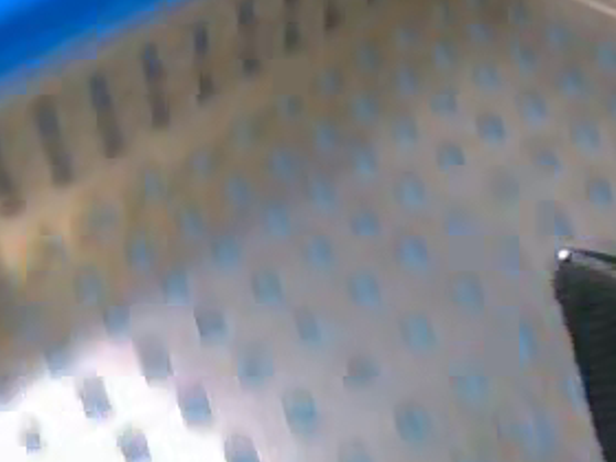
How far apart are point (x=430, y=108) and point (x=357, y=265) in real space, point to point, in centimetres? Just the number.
5.5
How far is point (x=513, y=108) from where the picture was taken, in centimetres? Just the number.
23.0
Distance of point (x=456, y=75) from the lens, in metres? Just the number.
0.237
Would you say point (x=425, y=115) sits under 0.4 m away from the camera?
yep
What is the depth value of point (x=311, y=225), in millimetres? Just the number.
205
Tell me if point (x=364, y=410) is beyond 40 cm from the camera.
nope
